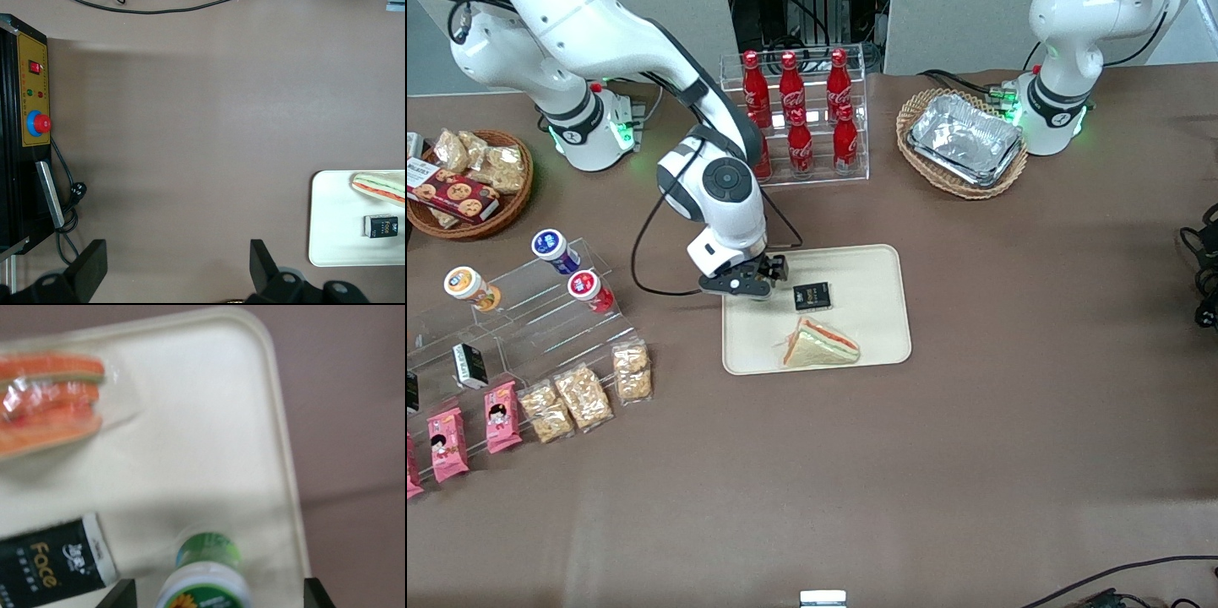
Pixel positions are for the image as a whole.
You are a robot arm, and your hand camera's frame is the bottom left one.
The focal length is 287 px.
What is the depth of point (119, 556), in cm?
22.9
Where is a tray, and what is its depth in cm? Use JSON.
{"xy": [214, 446], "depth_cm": 22.4}
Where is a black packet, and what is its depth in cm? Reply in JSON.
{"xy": [51, 561], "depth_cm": 19.7}
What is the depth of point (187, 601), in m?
0.153
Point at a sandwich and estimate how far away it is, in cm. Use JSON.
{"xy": [51, 397], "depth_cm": 16.8}
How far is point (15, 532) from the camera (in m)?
0.220
